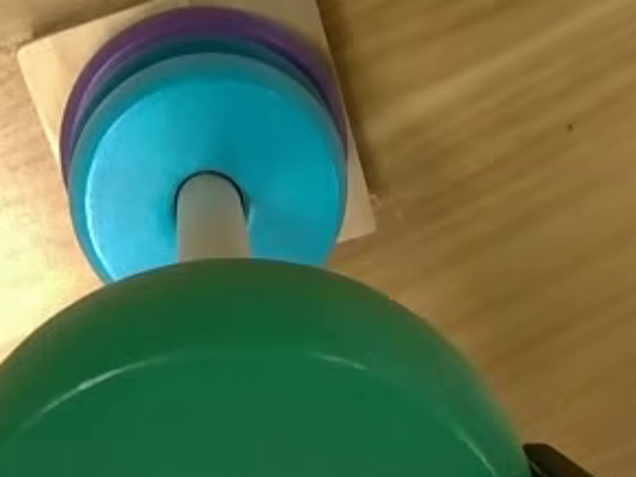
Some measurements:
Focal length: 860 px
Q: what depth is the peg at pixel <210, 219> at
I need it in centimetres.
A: 15.7
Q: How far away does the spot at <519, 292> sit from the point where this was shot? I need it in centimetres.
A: 29.6
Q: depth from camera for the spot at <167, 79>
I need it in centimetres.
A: 17.4
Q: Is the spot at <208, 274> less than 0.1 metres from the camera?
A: yes
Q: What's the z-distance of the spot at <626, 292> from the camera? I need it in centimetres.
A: 30.2
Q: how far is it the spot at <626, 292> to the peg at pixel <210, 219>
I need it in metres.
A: 0.191
